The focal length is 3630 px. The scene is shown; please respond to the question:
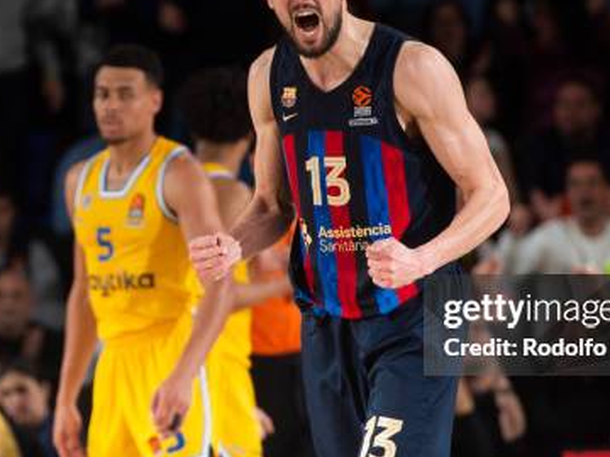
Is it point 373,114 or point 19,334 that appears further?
point 19,334

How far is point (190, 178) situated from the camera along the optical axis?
13.2 m

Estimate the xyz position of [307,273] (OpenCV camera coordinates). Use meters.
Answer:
(0.01, 0.14, 11.42)

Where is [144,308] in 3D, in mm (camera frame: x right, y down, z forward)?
(-587, 295, 13303)

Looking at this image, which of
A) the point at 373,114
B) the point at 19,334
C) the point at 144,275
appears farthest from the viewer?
the point at 19,334

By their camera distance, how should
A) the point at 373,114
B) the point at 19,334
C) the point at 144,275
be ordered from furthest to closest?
the point at 19,334, the point at 144,275, the point at 373,114

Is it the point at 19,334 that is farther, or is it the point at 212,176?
the point at 19,334

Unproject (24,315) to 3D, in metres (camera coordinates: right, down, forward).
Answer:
(-1.39, 0.43, 18.03)

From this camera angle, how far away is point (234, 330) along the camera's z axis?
1461cm

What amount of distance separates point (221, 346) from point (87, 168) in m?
1.00

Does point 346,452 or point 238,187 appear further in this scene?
point 238,187

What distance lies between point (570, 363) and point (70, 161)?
26.4 feet

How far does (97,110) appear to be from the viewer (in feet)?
44.5

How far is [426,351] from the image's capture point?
11023 millimetres

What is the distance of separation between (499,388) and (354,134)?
622cm

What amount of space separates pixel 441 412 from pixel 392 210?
2.18 ft

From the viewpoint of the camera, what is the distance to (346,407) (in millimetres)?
11268

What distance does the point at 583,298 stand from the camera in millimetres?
11862

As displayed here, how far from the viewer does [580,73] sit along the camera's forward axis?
67.8 feet

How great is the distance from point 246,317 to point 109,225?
1661 mm

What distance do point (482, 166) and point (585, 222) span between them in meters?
7.96

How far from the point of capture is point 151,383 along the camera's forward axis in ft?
43.5

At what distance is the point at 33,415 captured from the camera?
16389 mm
